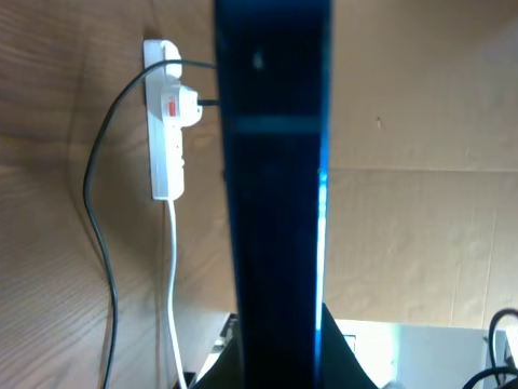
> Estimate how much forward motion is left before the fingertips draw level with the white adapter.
around 0.362m
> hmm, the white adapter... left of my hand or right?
left
